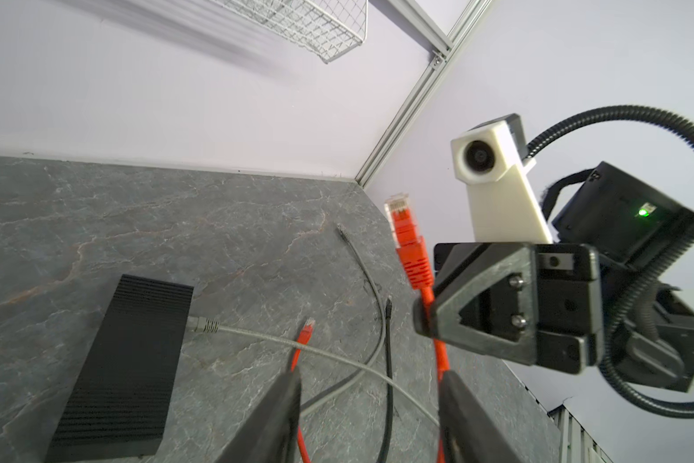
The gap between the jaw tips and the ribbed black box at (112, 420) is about 0.242 metres.
